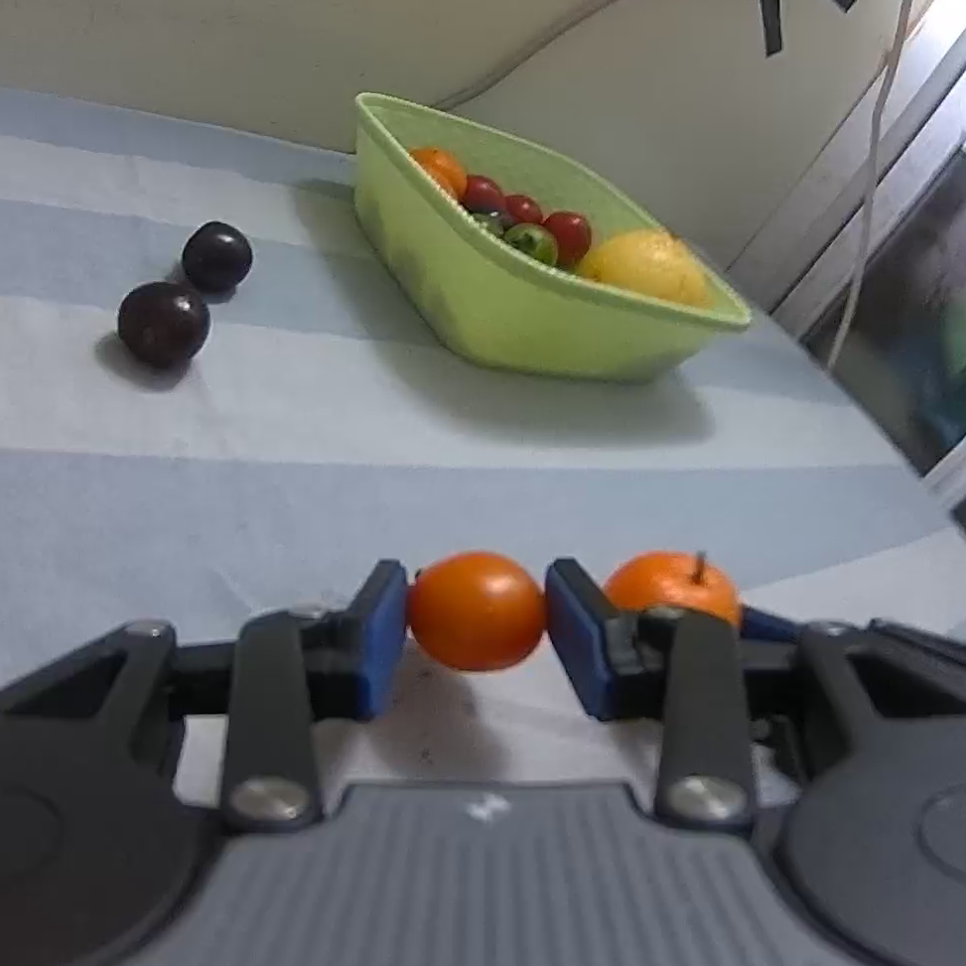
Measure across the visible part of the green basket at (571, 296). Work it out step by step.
Physical size ≈ 17.9 cm
Opposite edges: (355, 201), (735, 332)
Apparent size = √((735 − 355)² + (332 − 201)²) = 402 px
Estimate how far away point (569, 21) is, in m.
0.41
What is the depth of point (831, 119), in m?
0.60
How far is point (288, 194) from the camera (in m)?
0.32
